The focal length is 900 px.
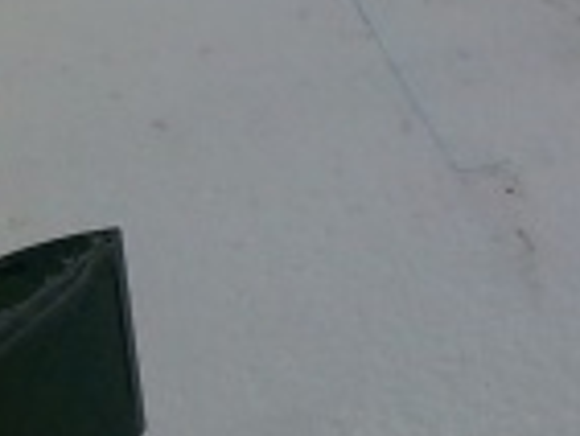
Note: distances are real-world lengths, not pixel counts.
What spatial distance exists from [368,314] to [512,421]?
0.037m

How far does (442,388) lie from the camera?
166 mm

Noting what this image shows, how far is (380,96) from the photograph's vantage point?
22.8 cm

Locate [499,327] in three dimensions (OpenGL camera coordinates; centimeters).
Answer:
(4.2, -2.2, -17.5)

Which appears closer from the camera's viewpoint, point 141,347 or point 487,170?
point 141,347

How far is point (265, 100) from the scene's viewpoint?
23.0 centimetres

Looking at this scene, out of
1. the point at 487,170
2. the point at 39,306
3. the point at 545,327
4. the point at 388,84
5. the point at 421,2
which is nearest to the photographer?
the point at 39,306

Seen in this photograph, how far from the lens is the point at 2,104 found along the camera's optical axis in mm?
236

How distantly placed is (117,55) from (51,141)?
0.035m

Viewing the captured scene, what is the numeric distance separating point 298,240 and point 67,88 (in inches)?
3.15

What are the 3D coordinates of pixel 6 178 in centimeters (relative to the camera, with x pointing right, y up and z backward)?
(-6.2, 0.9, -21.7)

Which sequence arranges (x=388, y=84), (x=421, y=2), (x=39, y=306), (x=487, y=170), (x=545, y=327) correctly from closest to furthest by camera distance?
(x=39, y=306) < (x=545, y=327) < (x=487, y=170) < (x=388, y=84) < (x=421, y=2)

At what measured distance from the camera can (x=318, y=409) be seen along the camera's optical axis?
0.166 metres

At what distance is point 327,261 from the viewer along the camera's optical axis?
19.1cm

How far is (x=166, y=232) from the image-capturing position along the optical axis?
20.1 centimetres

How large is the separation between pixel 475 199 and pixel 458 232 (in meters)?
0.011

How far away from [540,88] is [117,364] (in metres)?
0.165

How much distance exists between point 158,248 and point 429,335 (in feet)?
0.202

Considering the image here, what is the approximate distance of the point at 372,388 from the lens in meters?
0.168

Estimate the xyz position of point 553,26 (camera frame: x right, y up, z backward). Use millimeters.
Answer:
(75, 55, -245)

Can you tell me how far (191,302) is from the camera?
187 millimetres

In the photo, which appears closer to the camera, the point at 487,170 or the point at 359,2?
the point at 487,170

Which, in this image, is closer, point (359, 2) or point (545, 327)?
point (545, 327)
